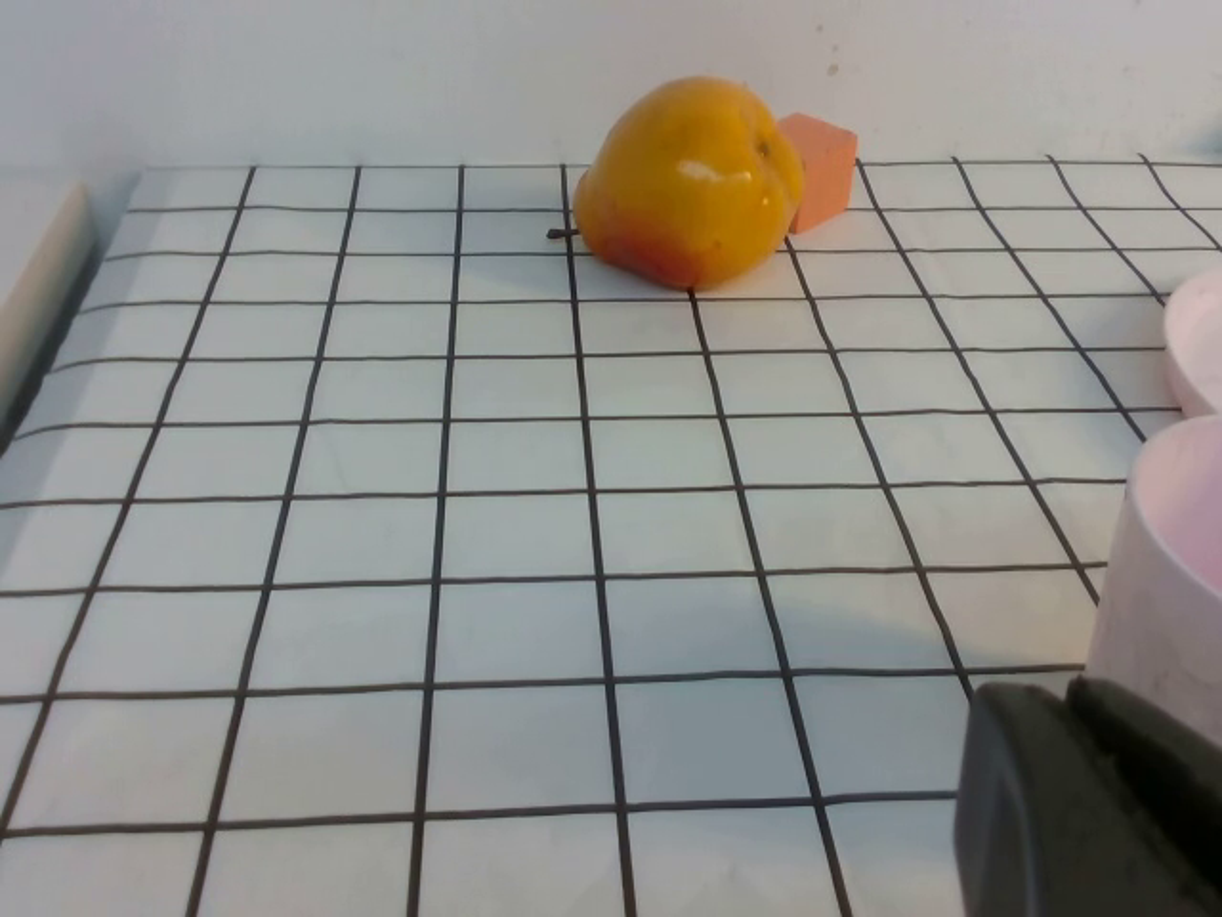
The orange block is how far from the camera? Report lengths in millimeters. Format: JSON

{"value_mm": 514}

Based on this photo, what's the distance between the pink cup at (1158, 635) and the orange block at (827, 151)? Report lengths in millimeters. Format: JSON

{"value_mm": 319}

